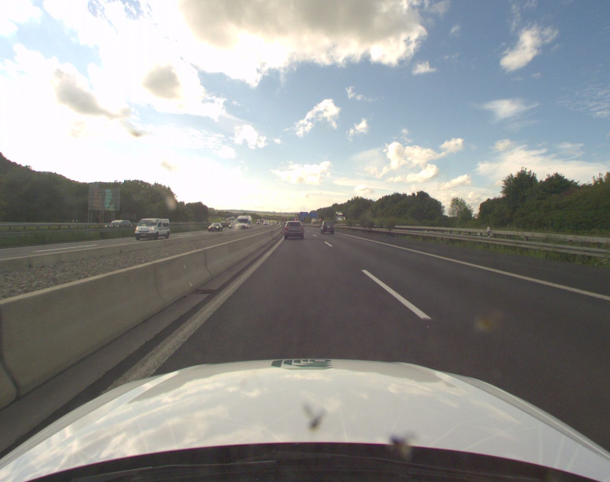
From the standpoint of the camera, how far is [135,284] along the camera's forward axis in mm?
5981

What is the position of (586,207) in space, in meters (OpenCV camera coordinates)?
(34.89, -4.15, 46.11)

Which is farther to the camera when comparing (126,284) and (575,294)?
(575,294)

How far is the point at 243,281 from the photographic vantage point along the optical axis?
9.62 m

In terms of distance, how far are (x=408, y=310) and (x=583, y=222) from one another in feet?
171

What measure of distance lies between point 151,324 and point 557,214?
2269 inches

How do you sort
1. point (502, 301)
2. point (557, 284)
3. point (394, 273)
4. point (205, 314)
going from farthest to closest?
point (394, 273), point (557, 284), point (502, 301), point (205, 314)

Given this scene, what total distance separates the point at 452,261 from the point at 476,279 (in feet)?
13.6

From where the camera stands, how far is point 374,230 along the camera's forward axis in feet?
164

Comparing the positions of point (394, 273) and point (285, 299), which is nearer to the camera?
point (285, 299)

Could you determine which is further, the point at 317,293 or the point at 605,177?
the point at 605,177

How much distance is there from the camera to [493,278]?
9.57 meters

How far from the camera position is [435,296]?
744cm

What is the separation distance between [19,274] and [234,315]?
3.68 m

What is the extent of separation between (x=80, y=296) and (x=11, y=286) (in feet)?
4.59

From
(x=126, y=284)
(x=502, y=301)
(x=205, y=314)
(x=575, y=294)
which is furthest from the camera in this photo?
(x=575, y=294)

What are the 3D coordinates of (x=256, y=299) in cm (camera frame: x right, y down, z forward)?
(-100, 115, 741)

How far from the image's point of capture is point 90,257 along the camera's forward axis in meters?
8.87

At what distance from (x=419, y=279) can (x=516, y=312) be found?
12.0ft

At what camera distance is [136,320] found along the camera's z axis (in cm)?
566

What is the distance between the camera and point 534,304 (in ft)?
21.7

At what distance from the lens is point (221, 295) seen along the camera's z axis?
25.6 ft

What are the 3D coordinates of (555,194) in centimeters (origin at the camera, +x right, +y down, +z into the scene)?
(3560, -659, 5261)
